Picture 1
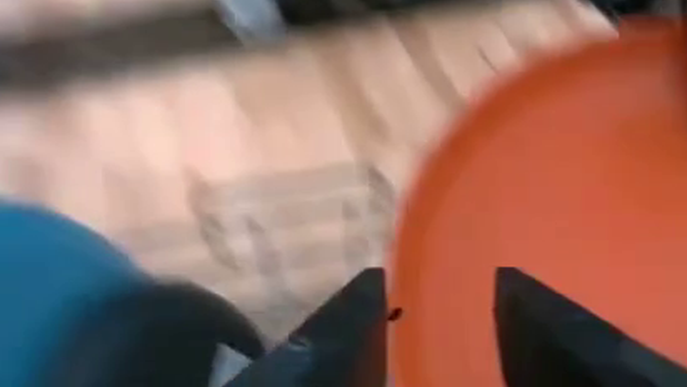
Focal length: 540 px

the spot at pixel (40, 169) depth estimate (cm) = 51.3
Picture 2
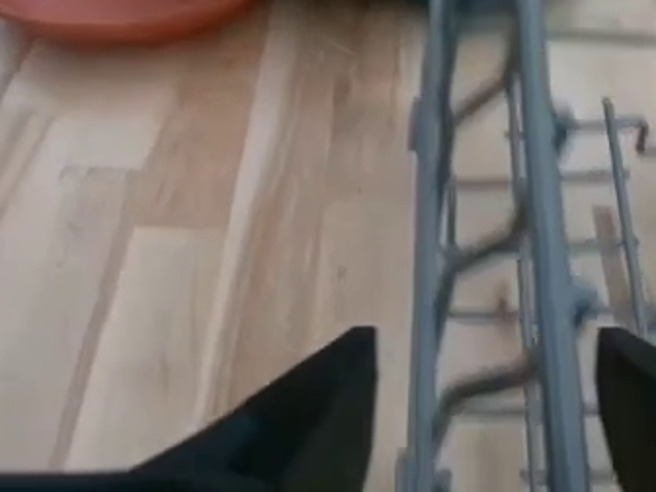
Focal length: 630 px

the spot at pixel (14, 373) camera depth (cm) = 27.7
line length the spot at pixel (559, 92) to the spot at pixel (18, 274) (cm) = 28.8
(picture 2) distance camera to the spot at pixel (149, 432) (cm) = 25.9
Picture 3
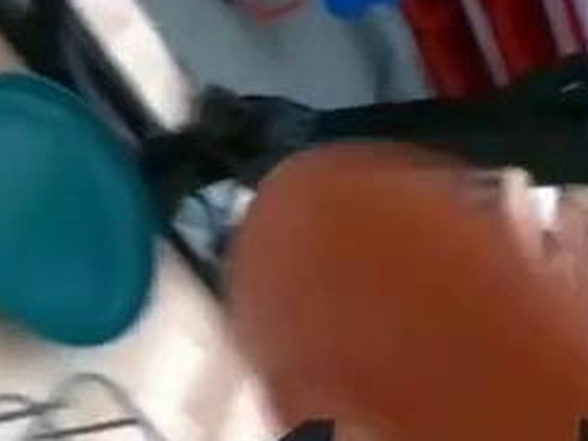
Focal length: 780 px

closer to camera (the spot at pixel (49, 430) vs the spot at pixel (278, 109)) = spot at pixel (49, 430)
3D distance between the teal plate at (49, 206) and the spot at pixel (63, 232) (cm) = 2.1
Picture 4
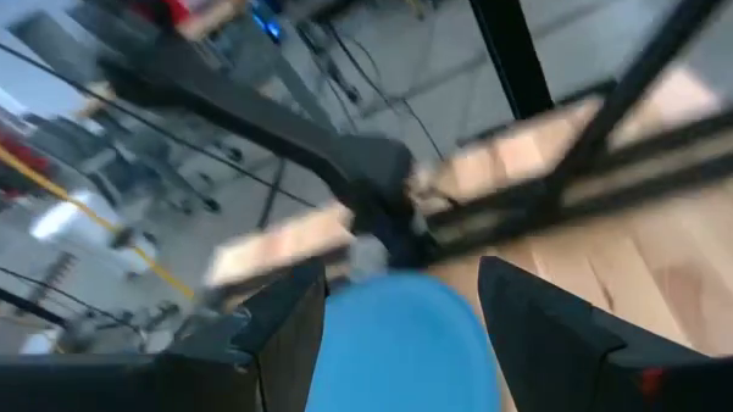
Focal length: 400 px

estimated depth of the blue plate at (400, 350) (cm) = 40.2
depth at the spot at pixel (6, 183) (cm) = 309.9
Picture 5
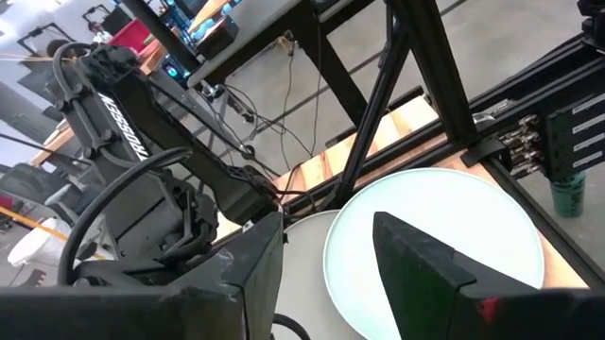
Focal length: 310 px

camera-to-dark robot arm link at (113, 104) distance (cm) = 30.3
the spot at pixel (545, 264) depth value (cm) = 33.8
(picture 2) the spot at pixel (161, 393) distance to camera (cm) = 26.7
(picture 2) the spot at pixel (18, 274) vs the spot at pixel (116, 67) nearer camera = spot at pixel (18, 274)
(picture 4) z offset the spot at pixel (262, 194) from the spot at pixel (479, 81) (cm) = 55.1
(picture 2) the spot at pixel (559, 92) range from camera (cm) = 34.4
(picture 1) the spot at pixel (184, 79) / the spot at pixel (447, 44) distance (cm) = 28.7
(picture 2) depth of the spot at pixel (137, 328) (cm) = 28.4
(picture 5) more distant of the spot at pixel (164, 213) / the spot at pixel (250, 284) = spot at pixel (164, 213)
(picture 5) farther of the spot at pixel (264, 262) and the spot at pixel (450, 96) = spot at pixel (450, 96)
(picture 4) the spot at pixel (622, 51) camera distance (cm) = 169.6
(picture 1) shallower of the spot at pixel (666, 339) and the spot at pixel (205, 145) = spot at pixel (666, 339)
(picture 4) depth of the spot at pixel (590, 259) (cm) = 36.8
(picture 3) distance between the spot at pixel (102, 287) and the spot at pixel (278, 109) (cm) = 18.8
